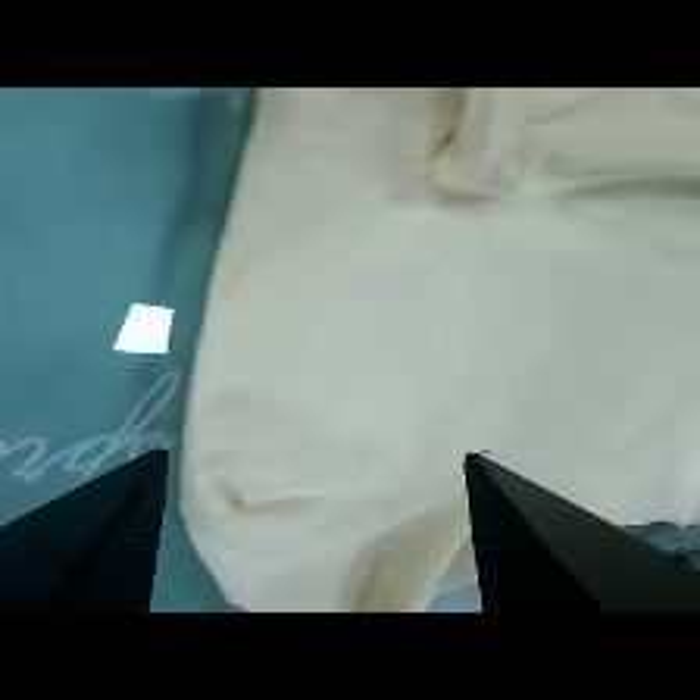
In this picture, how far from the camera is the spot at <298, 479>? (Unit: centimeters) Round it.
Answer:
30 centimeters from the camera.
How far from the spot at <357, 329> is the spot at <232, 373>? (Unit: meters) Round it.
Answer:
~0.05 meters
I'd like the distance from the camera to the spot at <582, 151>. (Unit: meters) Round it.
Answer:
0.27 meters, roughly.
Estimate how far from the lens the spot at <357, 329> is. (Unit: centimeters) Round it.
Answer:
About 26 centimeters from the camera.
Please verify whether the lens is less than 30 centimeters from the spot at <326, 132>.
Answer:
yes
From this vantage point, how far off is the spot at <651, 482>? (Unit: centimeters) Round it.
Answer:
50 centimeters.
